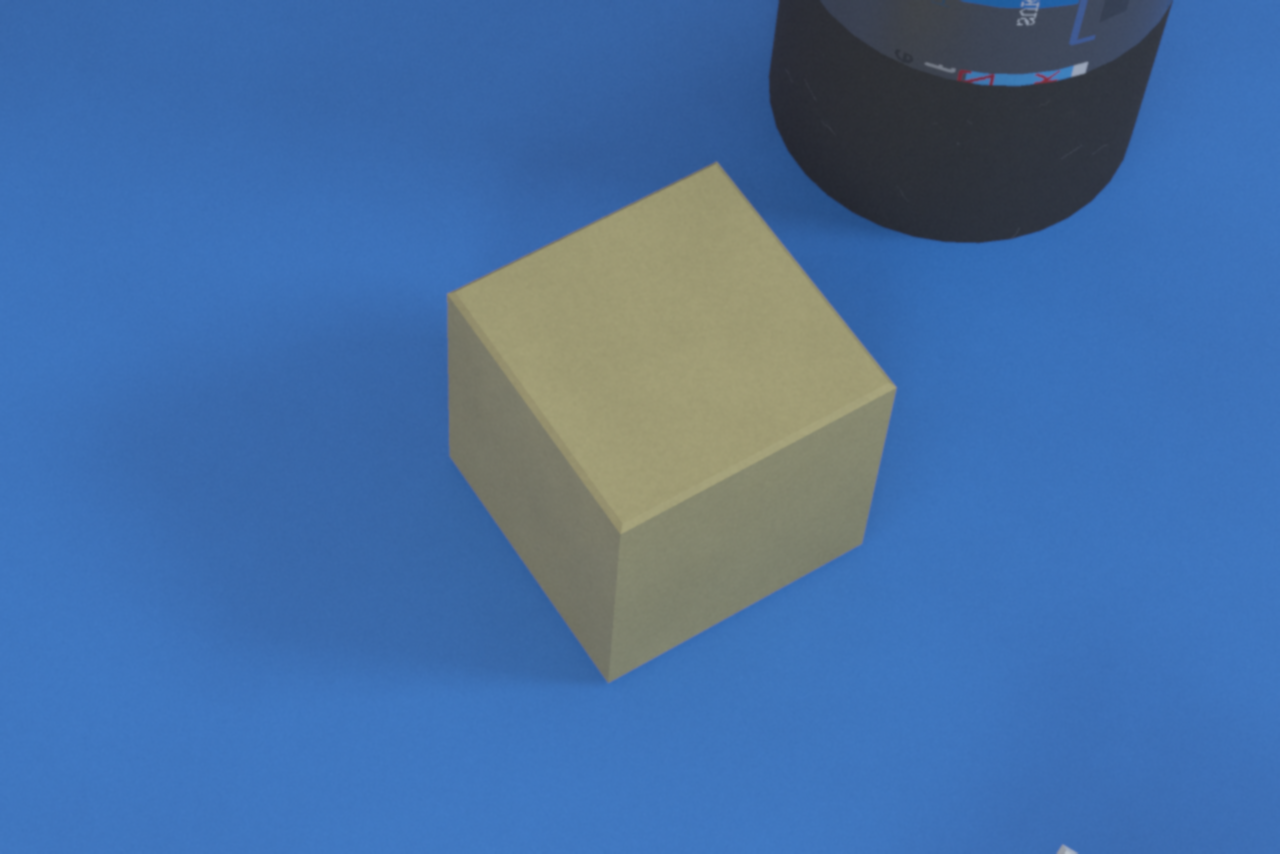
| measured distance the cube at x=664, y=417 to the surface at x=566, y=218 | 0.079 metres |
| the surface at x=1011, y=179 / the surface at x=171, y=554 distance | 0.139 metres |
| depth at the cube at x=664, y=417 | 0.400 metres |
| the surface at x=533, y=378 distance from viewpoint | 0.402 metres |
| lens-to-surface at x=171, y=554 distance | 0.436 metres |
